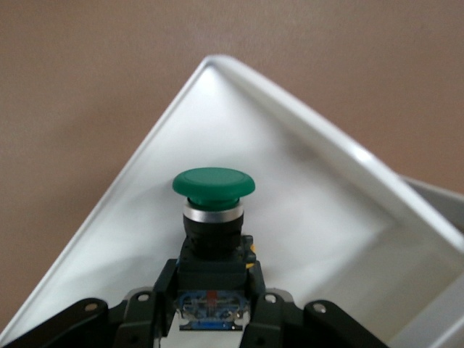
the green button estimated length: 3.8 cm
depth at the green button: 12.5 cm
